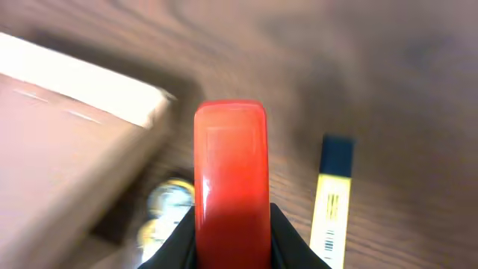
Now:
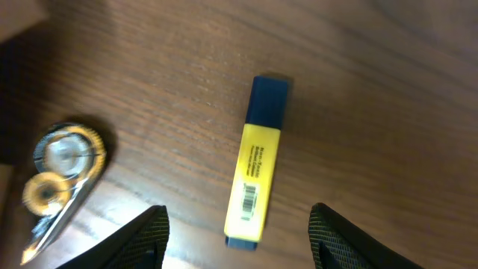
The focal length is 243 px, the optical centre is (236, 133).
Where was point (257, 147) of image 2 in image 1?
[333, 195]
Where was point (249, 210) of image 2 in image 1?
[331, 249]
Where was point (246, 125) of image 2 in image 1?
[320, 175]
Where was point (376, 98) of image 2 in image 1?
[432, 145]
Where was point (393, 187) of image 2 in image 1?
[462, 227]
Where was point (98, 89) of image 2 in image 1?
[191, 147]
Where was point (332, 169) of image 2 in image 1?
[399, 211]
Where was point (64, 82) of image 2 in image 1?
[165, 143]
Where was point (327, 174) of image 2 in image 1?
[395, 216]
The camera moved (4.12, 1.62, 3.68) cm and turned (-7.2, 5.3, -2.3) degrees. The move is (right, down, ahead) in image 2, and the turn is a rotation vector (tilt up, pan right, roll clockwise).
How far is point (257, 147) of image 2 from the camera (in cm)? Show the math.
In image 1: (333, 195)
Lens distortion: small
Corrected for the turn = (333, 195) rotated by (7.2, -5.3, 2.3) degrees = (304, 165)
Shift in x = 304 − 257 = 47 px
Pixels from centre = 304 − 236 = 68 px
Depth = (focal length × move right − pixels from centre × move ahead) / shift = (243 × 4.12 − 68 × 3.68) / 47 = (1001.16 − 250.24) / 47 = 750.92 / 47 = 16.0 cm
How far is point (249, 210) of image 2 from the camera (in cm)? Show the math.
In image 1: (331, 249)
Lens distortion: small
Corrected for the turn = (331, 249) rotated by (7.2, -5.3, 2.3) degrees = (298, 214)
Shift in x = 298 − 249 = 49 px
Pixels from centre = 298 − 236 = 62 px
Depth = (focal length × move right − pixels from centre × move ahead) / shift = (243 × 4.12 − 62 × 3.68) / 49 = (1001.16 − 228.16) / 49 = 773 / 49 = 15.8 cm
